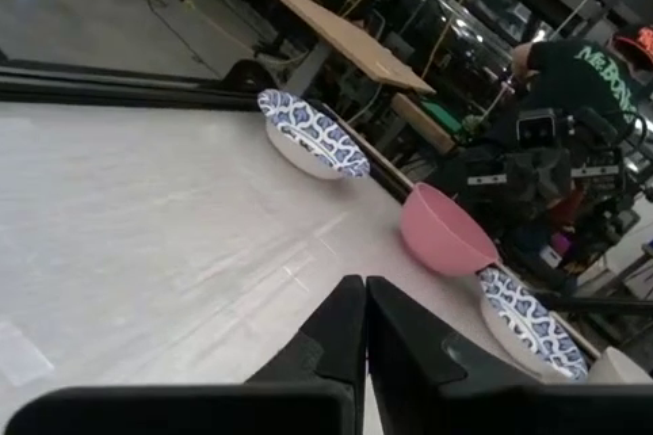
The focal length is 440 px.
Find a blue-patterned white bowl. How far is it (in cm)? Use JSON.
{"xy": [541, 327], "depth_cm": 58.6}
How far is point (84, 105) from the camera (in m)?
0.380
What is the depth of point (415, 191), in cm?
59.3
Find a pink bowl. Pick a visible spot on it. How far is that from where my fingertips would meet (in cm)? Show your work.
Where the fingertips would meet: pixel (364, 297), depth: about 11.0 cm
Pink bowl: pixel (447, 241), depth: about 54.7 cm
Ahead = object depth - fingertip depth = 54.7 - 11.0 = 43.7 cm
Right of the fingertips: about 14.4 cm
Down from the fingertips: about 0.7 cm
Straight-line distance = sqrt(ahead^2 + right^2 + down^2) = sqrt(43.7^2 + 14.4^2 + 0.7^2) = 46.0 cm
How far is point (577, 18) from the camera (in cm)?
364.0
